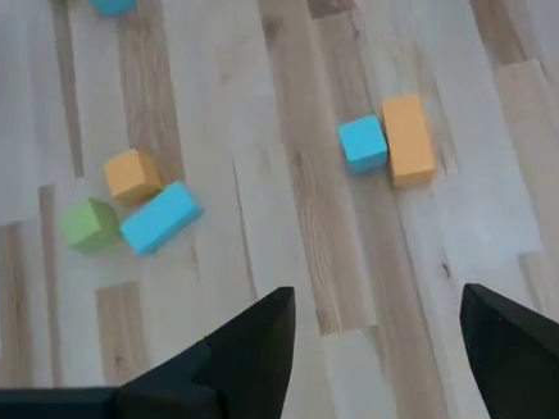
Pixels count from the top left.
If someone blew on the orange bar from the side facing the middle of the photo, which way would it drift in the image, left or right? -> right
If the frame stays fixed, which way must the picture move to put the orange bar in the centre, right or left? -> left
